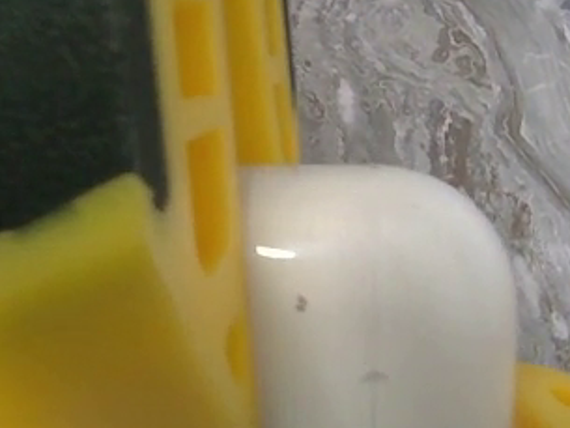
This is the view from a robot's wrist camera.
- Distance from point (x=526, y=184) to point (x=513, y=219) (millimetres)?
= 33
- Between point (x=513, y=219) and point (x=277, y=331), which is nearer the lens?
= point (x=277, y=331)
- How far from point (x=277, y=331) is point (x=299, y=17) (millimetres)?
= 413
